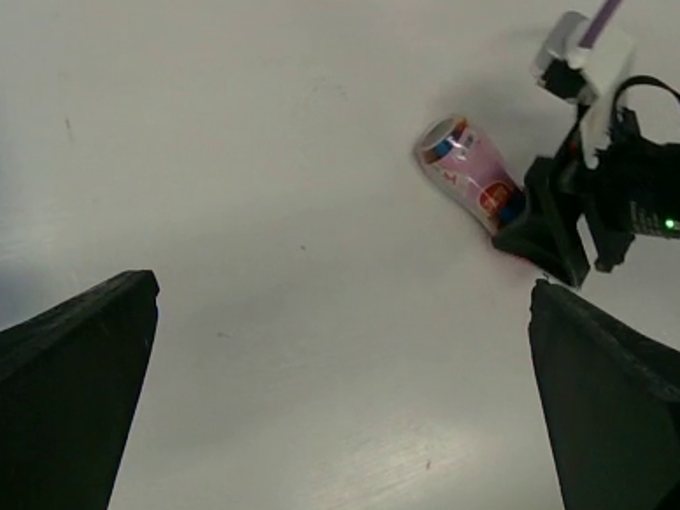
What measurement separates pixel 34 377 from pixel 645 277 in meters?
0.593

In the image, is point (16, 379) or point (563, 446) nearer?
point (16, 379)

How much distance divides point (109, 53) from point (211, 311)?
0.555 ft

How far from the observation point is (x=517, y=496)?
527 millimetres

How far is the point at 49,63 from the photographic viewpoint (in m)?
0.401

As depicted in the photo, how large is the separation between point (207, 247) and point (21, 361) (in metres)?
0.342

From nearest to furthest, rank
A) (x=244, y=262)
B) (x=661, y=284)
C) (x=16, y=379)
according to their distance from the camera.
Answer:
(x=16, y=379) → (x=244, y=262) → (x=661, y=284)

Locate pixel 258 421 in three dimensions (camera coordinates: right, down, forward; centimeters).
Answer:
(-5.1, 10.5, 44.4)

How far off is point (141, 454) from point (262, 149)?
0.660 ft

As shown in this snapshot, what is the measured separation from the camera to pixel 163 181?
16.76 inches

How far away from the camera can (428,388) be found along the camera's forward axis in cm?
49.8

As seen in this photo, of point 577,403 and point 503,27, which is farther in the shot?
point 503,27

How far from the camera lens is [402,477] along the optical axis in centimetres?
48.5

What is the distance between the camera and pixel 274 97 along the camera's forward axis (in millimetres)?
460

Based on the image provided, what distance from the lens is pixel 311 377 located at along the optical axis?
460 millimetres

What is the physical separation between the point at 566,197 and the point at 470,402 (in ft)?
0.599

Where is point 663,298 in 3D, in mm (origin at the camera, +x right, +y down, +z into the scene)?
(291, 39, 610)

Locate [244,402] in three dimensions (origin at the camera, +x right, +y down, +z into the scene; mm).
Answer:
(-60, 92, 440)

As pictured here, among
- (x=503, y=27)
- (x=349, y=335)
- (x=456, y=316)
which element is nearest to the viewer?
(x=349, y=335)

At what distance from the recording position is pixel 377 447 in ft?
1.570

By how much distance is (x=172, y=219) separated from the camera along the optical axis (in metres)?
0.427

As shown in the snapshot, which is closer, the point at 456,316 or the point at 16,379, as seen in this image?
the point at 16,379

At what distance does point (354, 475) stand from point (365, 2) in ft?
1.095
